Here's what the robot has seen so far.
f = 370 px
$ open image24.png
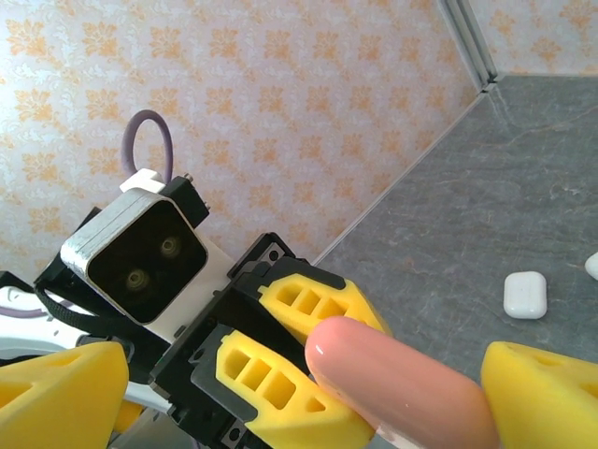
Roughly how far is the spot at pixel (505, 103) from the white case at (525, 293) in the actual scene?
roughly 42.9 centimeters
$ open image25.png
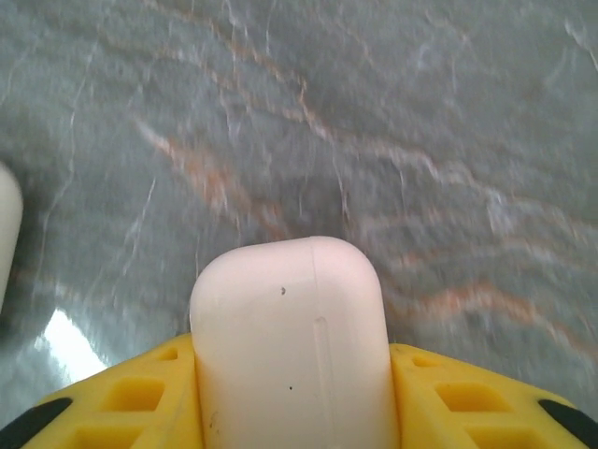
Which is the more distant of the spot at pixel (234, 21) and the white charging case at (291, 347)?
the spot at pixel (234, 21)
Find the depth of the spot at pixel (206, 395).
roughly 6.8 centimeters
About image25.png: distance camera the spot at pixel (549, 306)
roughly 10.2 centimeters
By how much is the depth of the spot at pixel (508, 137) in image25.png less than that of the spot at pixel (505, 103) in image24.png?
59.2 centimeters
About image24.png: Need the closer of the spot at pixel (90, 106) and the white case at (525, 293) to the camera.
the white case at (525, 293)
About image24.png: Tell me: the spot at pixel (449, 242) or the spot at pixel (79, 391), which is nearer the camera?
the spot at pixel (79, 391)
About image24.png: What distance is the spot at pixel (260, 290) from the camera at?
roughly 16.3 centimeters
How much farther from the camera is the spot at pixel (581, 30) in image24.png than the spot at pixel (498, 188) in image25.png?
48.2 centimeters
